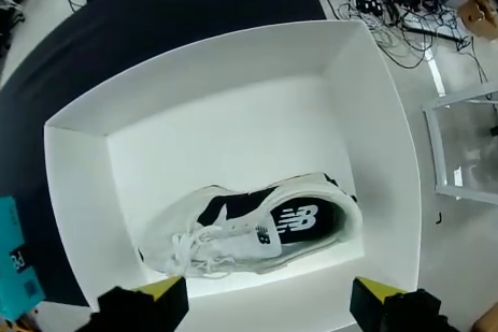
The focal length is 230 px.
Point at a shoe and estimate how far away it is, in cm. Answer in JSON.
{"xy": [222, 232], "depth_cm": 23.6}
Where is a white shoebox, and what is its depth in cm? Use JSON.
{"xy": [245, 110], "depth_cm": 30.1}
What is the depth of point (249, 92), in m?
0.298
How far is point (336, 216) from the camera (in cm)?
26.7
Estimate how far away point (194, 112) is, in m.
0.298
